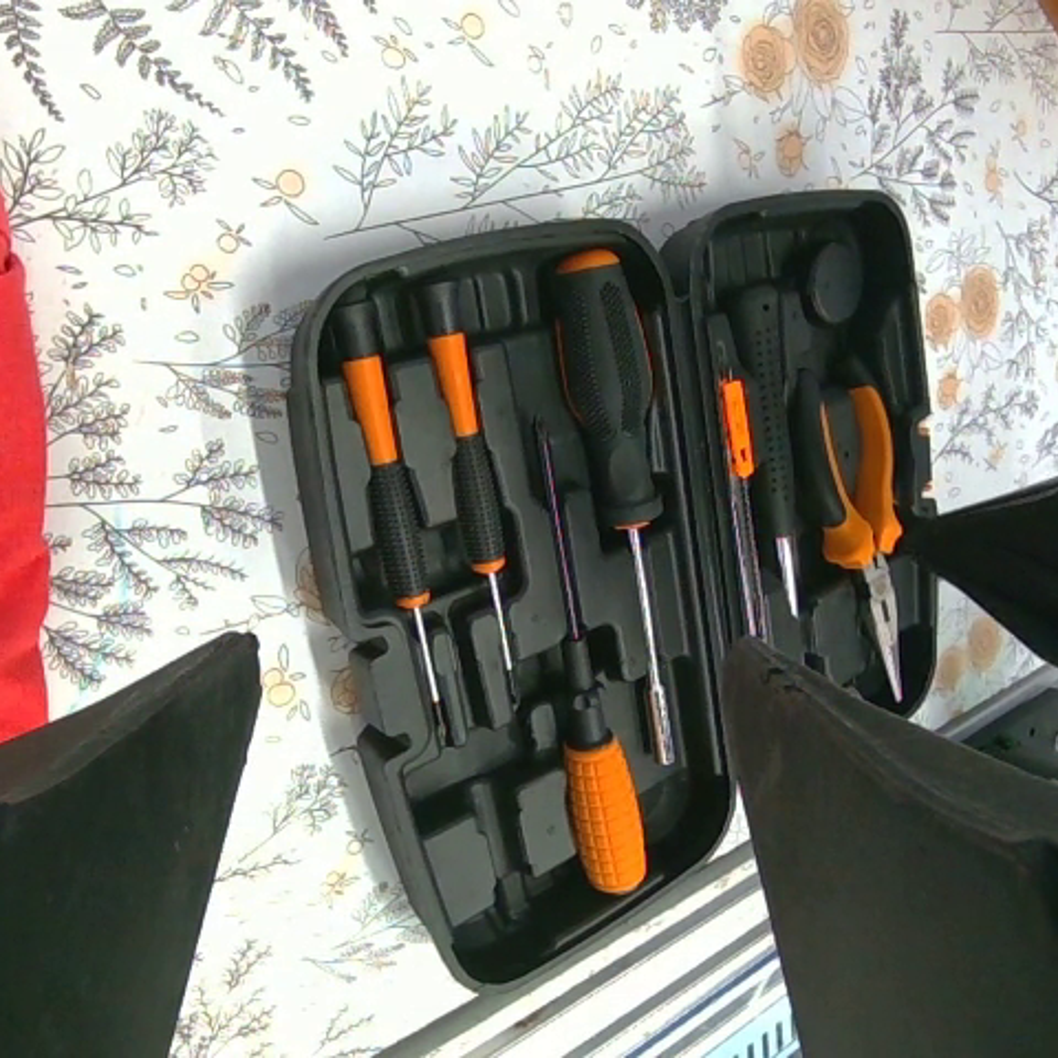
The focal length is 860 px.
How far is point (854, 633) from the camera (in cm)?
39.6
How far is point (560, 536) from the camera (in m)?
0.30
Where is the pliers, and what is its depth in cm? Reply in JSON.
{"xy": [862, 530], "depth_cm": 37.8}
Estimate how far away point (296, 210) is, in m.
0.26
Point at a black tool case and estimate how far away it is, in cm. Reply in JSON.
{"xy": [474, 825], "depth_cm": 29.3}
